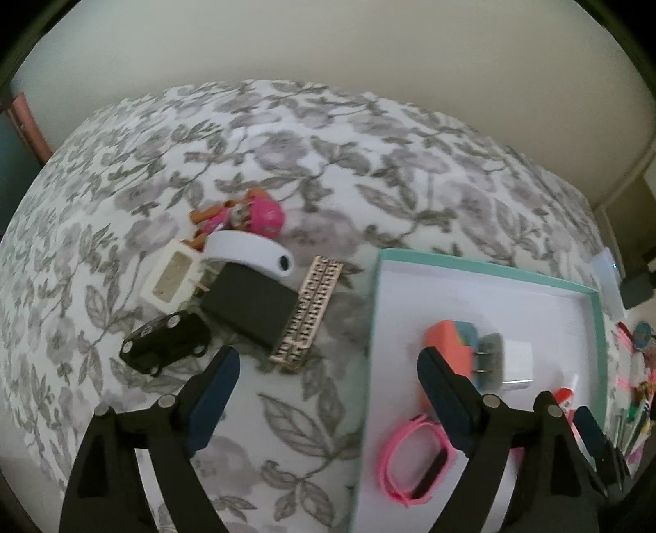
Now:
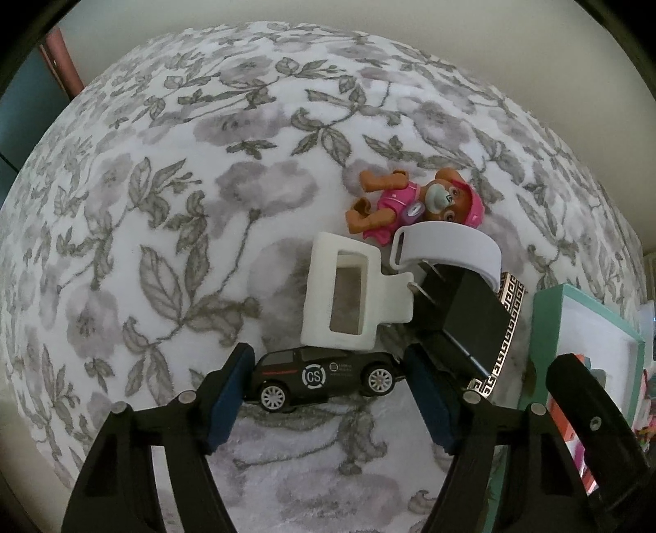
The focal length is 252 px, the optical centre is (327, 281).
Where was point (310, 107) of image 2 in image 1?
[182, 168]
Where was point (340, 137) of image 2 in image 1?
[197, 186]
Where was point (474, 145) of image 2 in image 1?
[312, 156]
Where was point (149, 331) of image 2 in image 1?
[90, 337]
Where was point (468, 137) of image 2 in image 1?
[306, 151]
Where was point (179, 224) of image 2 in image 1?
[105, 267]
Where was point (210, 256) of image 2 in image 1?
[120, 285]
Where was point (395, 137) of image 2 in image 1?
[239, 174]
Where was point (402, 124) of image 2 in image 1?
[245, 161]
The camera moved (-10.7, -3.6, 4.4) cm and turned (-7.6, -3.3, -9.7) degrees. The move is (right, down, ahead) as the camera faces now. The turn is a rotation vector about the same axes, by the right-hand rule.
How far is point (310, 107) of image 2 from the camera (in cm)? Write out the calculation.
Match in image 1: (182, 168)
Lens distortion: too large to triangulate
Depth by eye ≈ 17.1 cm
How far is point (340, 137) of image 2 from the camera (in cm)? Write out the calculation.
Match in image 1: (197, 186)
Lens distortion: too large to triangulate
Depth by eye ≈ 16.4 cm
